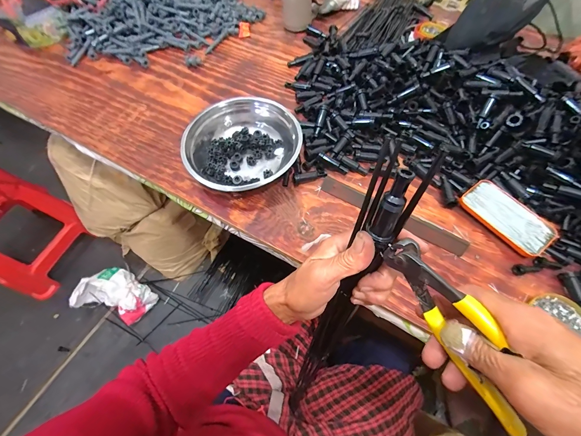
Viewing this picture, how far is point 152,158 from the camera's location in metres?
0.592

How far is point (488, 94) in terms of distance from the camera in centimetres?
54.2

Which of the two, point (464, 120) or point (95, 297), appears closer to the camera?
point (464, 120)

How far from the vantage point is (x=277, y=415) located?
0.483 m

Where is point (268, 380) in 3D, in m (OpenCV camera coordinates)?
(-0.040, 0.297, 0.516)

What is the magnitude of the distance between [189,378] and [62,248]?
49.67 inches

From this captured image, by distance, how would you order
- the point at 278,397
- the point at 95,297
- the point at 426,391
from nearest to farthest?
1. the point at 278,397
2. the point at 426,391
3. the point at 95,297

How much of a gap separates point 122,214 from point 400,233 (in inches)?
37.89

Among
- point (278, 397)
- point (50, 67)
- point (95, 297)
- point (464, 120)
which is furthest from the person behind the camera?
point (95, 297)

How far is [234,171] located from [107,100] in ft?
1.297

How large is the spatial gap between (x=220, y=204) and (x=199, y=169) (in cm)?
9.0

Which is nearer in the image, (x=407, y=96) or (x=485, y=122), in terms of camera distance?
(x=485, y=122)

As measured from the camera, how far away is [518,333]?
178 millimetres

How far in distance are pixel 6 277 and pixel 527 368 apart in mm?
1550

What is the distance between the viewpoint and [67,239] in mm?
1206

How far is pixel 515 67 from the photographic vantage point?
0.591 m

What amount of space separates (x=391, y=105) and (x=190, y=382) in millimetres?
604

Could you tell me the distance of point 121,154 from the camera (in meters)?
0.607

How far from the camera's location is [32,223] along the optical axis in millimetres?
1339

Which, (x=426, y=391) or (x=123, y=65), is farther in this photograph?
(x=426, y=391)

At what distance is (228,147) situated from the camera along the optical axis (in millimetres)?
586

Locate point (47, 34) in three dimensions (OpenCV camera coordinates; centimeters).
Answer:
(-68.5, -51.5, 79.5)

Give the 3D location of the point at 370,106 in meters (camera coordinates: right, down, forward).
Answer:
(0.173, -0.240, 0.609)
